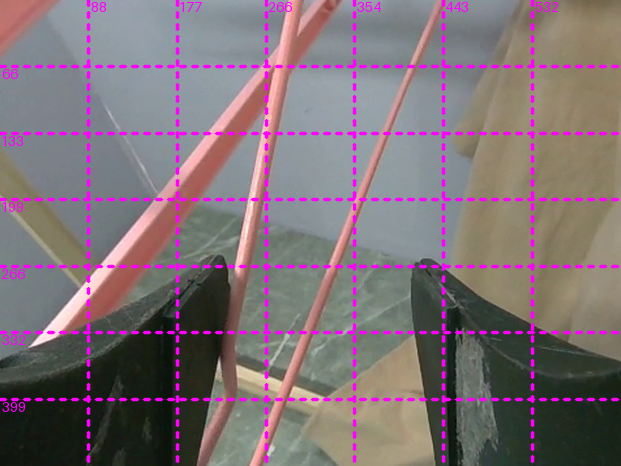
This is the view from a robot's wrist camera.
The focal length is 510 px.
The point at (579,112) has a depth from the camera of 0.292 meters.
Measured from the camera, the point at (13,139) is 0.603 meters away.
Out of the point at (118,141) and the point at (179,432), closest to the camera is the point at (179,432).
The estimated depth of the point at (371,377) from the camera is 0.512 meters.
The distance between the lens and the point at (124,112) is 0.700 meters.
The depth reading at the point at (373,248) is 0.678 meters.
